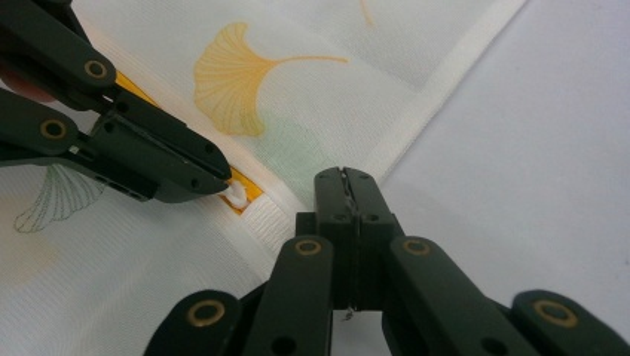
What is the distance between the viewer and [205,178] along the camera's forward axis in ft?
0.334

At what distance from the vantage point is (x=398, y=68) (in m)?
0.130

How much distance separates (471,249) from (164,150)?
103 mm

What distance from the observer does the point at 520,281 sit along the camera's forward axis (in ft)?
0.340

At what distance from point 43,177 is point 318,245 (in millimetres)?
129

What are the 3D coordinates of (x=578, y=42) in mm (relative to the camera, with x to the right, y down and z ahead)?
(106, -54, 128)

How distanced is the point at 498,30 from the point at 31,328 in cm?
20.9

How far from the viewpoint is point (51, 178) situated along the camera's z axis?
0.425ft

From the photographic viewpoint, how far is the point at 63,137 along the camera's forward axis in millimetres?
78

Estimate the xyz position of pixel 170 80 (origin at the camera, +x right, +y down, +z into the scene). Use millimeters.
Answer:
(-62, -42, 139)

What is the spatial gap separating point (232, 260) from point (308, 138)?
0.052 m

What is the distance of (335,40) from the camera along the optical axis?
0.137 metres

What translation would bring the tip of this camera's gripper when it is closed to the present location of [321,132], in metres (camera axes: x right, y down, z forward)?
(-0.006, -0.024, 0.012)

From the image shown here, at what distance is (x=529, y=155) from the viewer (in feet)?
0.380

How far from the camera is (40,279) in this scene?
0.117 meters

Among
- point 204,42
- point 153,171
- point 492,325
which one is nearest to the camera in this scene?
point 492,325

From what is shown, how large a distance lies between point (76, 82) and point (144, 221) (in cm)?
5.4

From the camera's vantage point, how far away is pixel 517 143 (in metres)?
0.117

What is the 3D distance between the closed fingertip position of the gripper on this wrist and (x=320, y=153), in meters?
0.020

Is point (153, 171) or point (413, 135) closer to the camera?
point (153, 171)

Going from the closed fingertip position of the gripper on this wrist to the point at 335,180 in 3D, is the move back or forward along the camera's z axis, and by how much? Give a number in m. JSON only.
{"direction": "back", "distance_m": 0.027}

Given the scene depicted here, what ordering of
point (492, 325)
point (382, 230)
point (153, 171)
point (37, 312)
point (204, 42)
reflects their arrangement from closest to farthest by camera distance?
point (492, 325)
point (382, 230)
point (153, 171)
point (37, 312)
point (204, 42)

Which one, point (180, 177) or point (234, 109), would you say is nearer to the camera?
point (180, 177)

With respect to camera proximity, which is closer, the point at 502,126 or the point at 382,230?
the point at 382,230

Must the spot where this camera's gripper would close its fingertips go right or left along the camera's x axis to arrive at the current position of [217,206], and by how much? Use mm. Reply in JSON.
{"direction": "left", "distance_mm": 45}

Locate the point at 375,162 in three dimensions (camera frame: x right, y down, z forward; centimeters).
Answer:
(2.2, -0.6, 11.9)

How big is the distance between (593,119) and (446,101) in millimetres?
53
